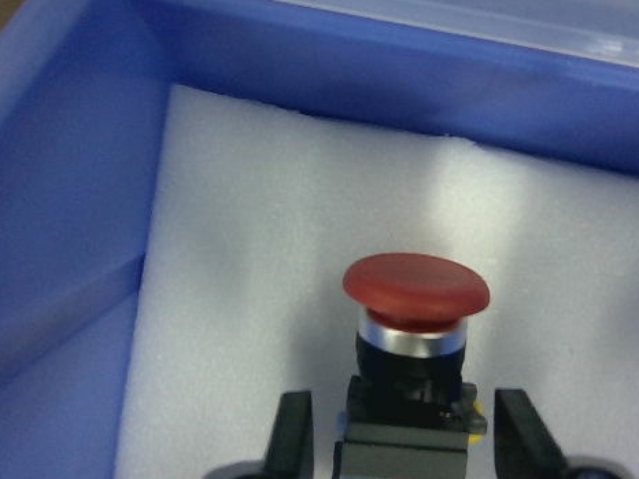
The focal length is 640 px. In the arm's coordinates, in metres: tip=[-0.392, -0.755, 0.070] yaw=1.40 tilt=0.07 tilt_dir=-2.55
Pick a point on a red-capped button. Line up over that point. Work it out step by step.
Red-capped button: pixel (417, 293)
Where the gripper would land: (401, 420)
Error right in the image ≈ 0.004 m
Error up in the image ≈ 0.033 m
Image right, in the arm's axes = (cos(yaw), sin(yaw)) = (cos(1.40), sin(1.40)) = (0.170, 0.985)
Image up, in the arm's axes = (-sin(yaw), cos(yaw)) = (-0.985, 0.170)
Move = error right × image right + error up × image up = 0.004 × (0.170, 0.985) + 0.033 × (-0.985, 0.170) = (-0.032, 0.010) m
Target = tip + move = (-0.392, -0.755) + (-0.032, 0.010) = (-0.424, -0.745) m
Length of the move = √((-0.032)² + 0.010²) = 0.034 m
Lined up before moving (within 0.02 m)? 0.034 ≥ 0.02, so no
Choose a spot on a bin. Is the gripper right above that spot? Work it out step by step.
Bin: pixel (606, 66)
Where the gripper would land: (401, 420)
Error right in the image ≈ 0.049 m
Error up in the image ≈ 0.087 m
Image right, in the arm's axes = (cos(yaw), sin(yaw)) = (cos(1.40), sin(1.40)) = (0.170, 0.985)
Image up, in the arm's axes = (-sin(yaw), cos(yaw)) = (-0.985, 0.170)
Move = error right × image right + error up × image up = 0.049 × (0.170, 0.985) + 0.087 × (-0.985, 0.170) = (-0.077, 0.063) m
Target = tip + move = (-0.392, -0.755) + (-0.077, 0.063) = (-0.469, -0.692) m
Length of the move = √((-0.077)² + 0.063²) = 0.099 m
Lined up (within 0.02 m)? 0.099 ≥ 0.02, so no
